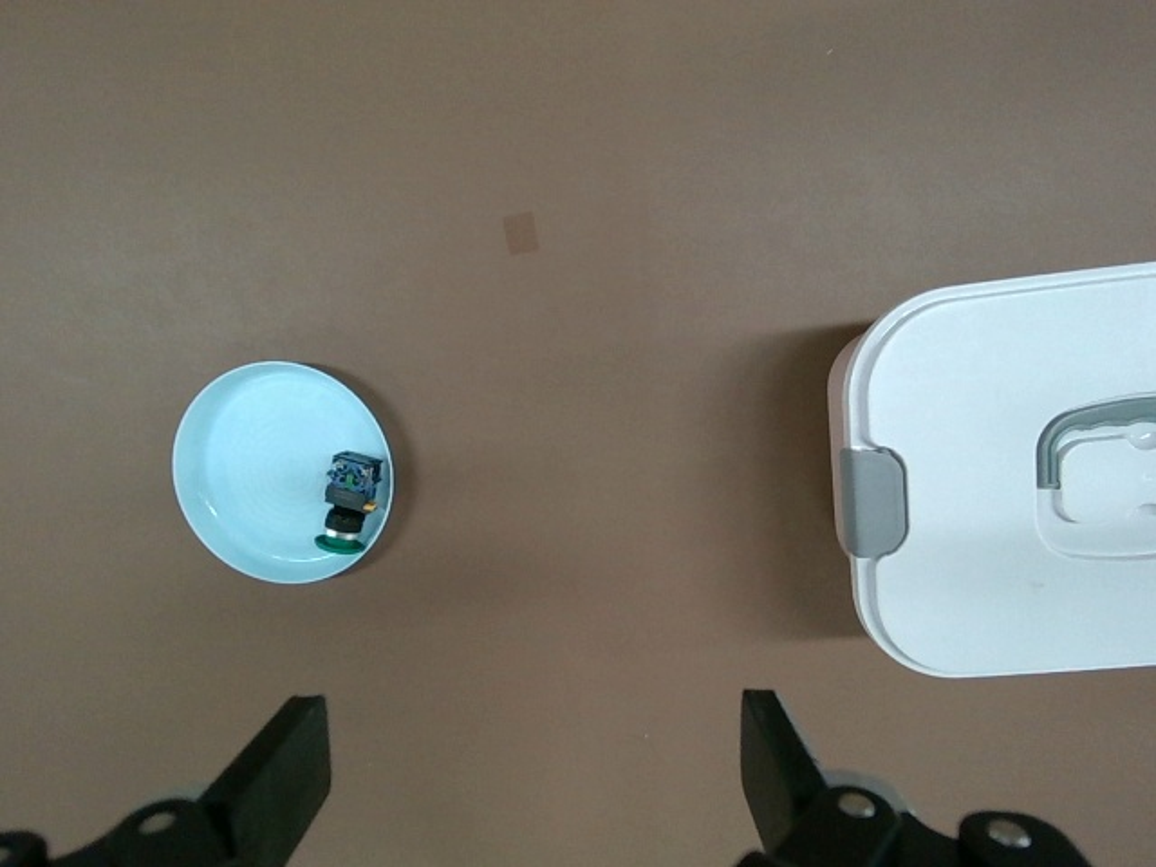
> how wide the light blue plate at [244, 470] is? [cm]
~18.8 centimetres
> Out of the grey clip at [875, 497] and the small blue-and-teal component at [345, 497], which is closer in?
the grey clip
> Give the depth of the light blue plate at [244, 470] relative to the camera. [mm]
~591 millimetres
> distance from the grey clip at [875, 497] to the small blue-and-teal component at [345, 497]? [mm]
~389 millimetres
